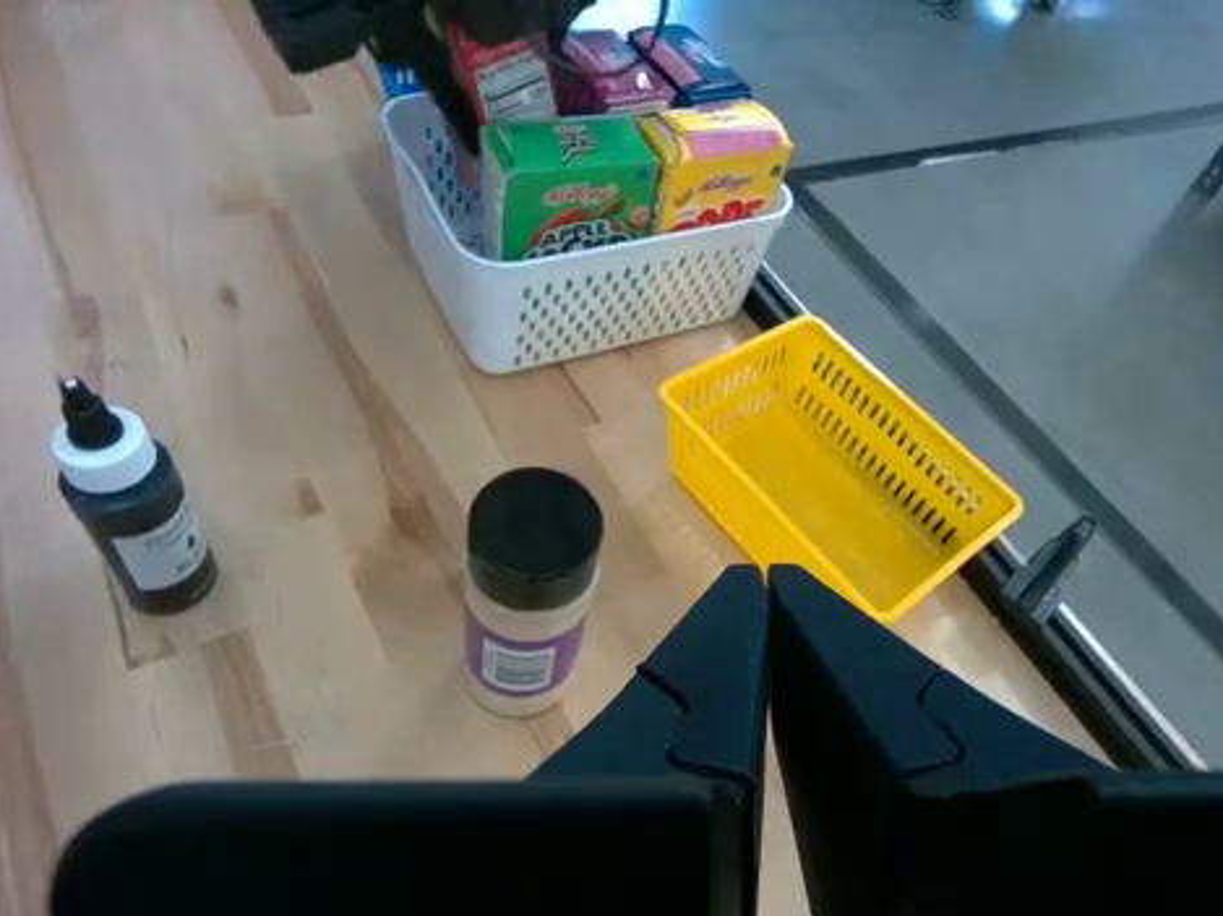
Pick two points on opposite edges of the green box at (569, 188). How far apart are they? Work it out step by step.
Physical span ≈ 5.7 cm
Edge pixels: (565, 121), (574, 249)
Span in the image = √((574 - 565)² + (249 - 121)²) = 128 px
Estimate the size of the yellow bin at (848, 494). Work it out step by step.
Physical span ≈ 15.9 cm
Edge pixels: (702, 364), (942, 577)
Span in the image = √((942 - 702)² + (577 - 364)²) = 321 px
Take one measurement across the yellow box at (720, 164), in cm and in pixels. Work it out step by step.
Physical span ≈ 5.5 cm
Edge pixels: (711, 106), (729, 220)
Span in the image = √((729 - 711)² + (220 - 106)²) = 115 px
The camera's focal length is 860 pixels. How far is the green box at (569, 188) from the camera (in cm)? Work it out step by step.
Depth = focal length · physical span / span in the image = 860 · 5.7 / 128 = 38.3 cm
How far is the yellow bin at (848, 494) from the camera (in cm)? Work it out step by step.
Depth = focal length · physical span / span in the image = 860 · 15.9 / 321 = 42.6 cm
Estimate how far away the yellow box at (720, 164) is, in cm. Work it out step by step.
Depth = focal length · physical span / span in the image = 860 · 5.5 / 115 = 41.1 cm
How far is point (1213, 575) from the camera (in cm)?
164.6
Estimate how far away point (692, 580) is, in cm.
40.7
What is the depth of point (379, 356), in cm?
45.0
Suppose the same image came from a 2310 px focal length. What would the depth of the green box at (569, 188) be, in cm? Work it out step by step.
Depth = focal length · physical span / span in the image = 2310 · 5.7 / 128 = 102.9 cm
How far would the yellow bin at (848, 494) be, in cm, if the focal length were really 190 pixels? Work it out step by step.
Depth = focal length · physical span / span in the image = 190 · 15.9 / 321 = 9.4 cm
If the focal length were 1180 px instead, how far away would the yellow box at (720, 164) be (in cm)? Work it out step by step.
Depth = focal length · physical span / span in the image = 1180 · 5.5 / 115 = 56.4 cm
